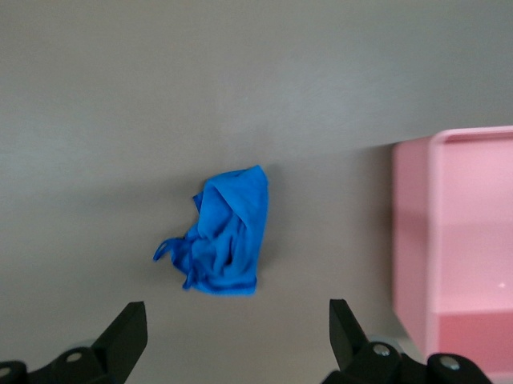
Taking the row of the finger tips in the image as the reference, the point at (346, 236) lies above it.
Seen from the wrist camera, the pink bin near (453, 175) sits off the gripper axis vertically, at 2.3 inches up.
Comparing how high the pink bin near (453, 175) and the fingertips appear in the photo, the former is higher.
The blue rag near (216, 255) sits 6.9 inches from the gripper's fingertips.
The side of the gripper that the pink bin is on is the right.
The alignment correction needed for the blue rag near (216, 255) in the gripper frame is 1.3 inches left and 1.1 inches down.
